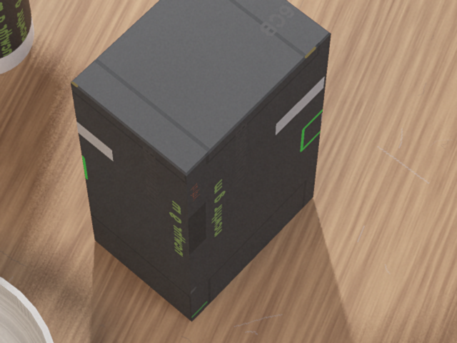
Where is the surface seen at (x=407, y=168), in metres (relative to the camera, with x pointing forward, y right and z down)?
(0.903, 0.093, -0.001)

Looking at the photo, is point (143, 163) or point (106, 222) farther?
point (106, 222)

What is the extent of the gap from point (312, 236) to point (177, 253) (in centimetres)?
10.7

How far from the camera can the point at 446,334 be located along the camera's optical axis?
86.2 cm

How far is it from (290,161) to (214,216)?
5.8cm

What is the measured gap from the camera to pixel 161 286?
85.6 centimetres

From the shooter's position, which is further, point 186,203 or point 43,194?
point 43,194

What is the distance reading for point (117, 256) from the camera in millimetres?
875

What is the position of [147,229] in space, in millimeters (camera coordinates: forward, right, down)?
(808, -38, 27)

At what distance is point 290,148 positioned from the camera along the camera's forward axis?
81.0 centimetres

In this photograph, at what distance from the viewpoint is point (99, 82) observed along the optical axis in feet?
2.425

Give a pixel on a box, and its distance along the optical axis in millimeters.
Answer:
[201,138], 727 millimeters

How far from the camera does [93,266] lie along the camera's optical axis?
34.55 inches

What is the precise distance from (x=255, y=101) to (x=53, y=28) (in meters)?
0.237

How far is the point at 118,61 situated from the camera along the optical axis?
744mm

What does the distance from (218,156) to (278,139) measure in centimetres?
5.8

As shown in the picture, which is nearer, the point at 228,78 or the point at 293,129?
the point at 228,78

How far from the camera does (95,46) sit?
936mm
